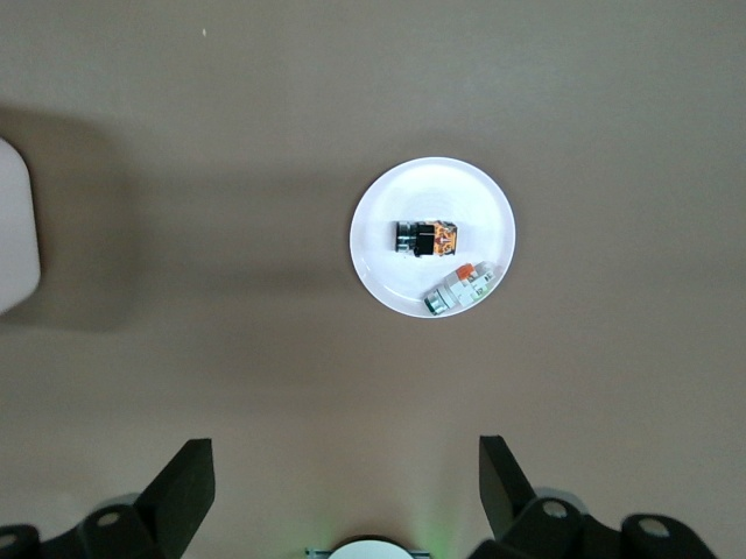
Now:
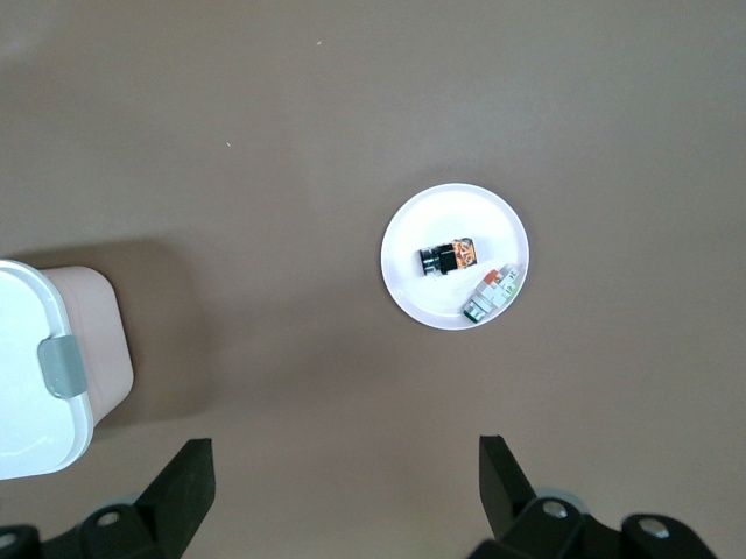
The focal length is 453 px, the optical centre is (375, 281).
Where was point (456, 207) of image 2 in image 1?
[450, 186]
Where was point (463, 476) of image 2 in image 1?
[377, 455]
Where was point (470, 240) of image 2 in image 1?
[455, 227]
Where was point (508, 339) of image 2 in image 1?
[462, 337]
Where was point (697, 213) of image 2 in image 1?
[692, 262]
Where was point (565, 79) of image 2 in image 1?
[615, 75]
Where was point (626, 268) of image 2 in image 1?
[603, 297]
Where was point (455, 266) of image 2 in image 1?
[430, 251]
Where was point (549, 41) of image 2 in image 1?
[613, 22]
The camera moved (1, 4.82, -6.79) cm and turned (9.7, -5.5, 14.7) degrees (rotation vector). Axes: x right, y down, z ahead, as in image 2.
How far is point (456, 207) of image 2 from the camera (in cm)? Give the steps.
Match in image 1: (450, 186)
Lens distortion: small
With the camera's turn undone = (450, 186) rotated by (-9.7, 5.5, -14.7) degrees = (476, 241)
Disparity in y = 241 - 207 = 34 px
Pixels from centre = 241 - 281 = -40 px
Depth = (focal length × move down - pixels from centre × move ahead) / disparity = (453 × 4.82 - (-40) × (-6.79)) / 34 = (2183.46 - 271.6) / 34 = 1911.86 / 34 = 56.2 cm
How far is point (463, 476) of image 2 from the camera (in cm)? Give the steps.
Match in image 1: (377, 455)
Lens distortion: small
With the camera's turn undone = (377, 455) rotated by (-9.7, 5.5, -14.7) degrees = (481, 539)
Disparity in y = 539 - 476 = 63 px
Pixels from centre = 539 - 281 = 258 px
Depth = (focal length × move down - pixels from centre × move ahead) / disparity = (453 × 4.82 - 258 × (-6.79)) / 63 = (2183.46 - (-1751.82)) / 63 = 3935.28 / 63 = 62.5 cm
